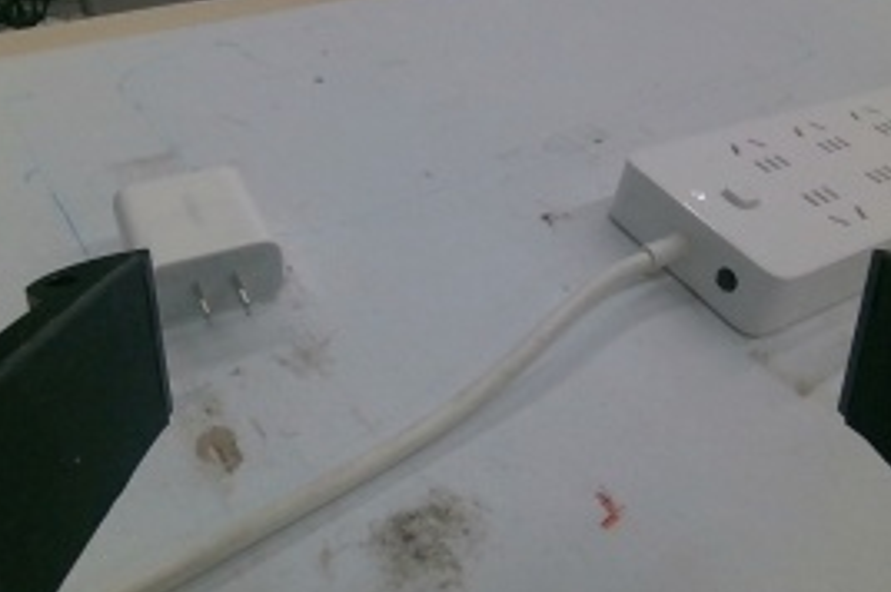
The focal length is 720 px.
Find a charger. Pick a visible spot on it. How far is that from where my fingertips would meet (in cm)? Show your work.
Where the fingertips would meet: pixel (500, 317), depth ~ 11.4 cm
Charger: pixel (187, 214), depth ~ 24.4 cm
Ahead = object depth - fingertip depth = 24.4 - 11.4 = 13.0 cm
Right of the fingertips ~ -9.5 cm
Down from the fingertips ~ -2.6 cm
Total distance = sqrt(ahead**2 + right**2 + down**2) = sqrt(13.0**2 + (-9.5)**2 + (-2.6)**2) = 16.3 cm
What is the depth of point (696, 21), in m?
0.502
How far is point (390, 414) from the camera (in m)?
0.226
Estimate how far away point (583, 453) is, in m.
0.220
